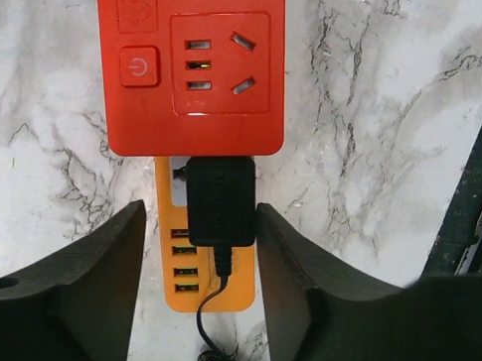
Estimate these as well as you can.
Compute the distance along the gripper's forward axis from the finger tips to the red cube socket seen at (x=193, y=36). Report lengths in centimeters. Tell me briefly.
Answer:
It's 2.7 centimetres.
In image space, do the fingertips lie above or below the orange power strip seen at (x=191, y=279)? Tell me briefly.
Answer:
The fingertips appear above the orange power strip seen at (x=191, y=279) in the image.
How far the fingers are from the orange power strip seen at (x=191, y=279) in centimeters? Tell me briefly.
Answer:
Around 5.2 centimetres to the orange power strip seen at (x=191, y=279).
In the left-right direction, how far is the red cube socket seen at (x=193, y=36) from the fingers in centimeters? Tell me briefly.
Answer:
Just about 0.1 centimetres left.
